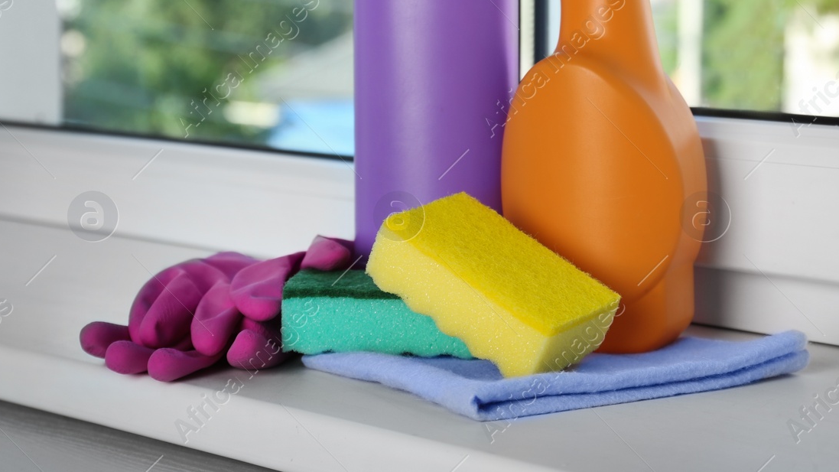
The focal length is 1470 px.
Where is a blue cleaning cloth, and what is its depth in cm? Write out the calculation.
Pixel: (577, 382)
Edge pixels: (305, 363), (804, 363)
Size in the image = 804 - 305 = 499 px
True size: about 21.6 cm
Distance from the camera = focal length * true size / size in the image = 1470 * 21.6 / 499 = 63.6 cm
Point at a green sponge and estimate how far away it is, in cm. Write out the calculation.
Pixel: (356, 319)
Edge pixels: (281, 302), (466, 346)
Size in the image = sqrt((466 - 281)^2 + (346 - 302)^2) = 190 px
True size: about 8.5 cm
Distance from the camera = focal length * true size / size in the image = 1470 * 8.5 / 190 = 65.8 cm
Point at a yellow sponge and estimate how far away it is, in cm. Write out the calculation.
Pixel: (492, 285)
Edge pixels: (380, 229), (600, 341)
Size in the image = sqrt((600 - 380)^2 + (341 - 229)^2) = 247 px
True size: about 10.5 cm
Distance from the camera = focal length * true size / size in the image = 1470 * 10.5 / 247 = 62.5 cm
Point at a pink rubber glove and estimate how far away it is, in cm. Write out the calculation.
Pixel: (209, 314)
Edge pixels: (90, 353), (352, 258)
Size in the image = sqrt((352 - 90)^2 + (353 - 258)^2) = 279 px
True size: about 12.6 cm
Distance from the camera = focal length * true size / size in the image = 1470 * 12.6 / 279 = 66.4 cm
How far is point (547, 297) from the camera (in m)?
0.623
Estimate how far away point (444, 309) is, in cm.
62.9
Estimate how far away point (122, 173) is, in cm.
91.9
